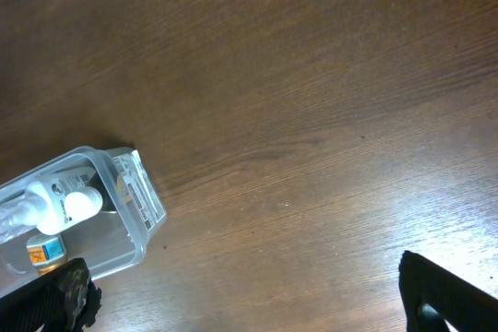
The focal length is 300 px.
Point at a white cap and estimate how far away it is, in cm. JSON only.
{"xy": [84, 201], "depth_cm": 28.5}
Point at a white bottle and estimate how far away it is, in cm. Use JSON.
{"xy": [39, 211], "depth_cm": 30.0}
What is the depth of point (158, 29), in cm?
35.6
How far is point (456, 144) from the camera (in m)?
0.327
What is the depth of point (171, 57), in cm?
36.0
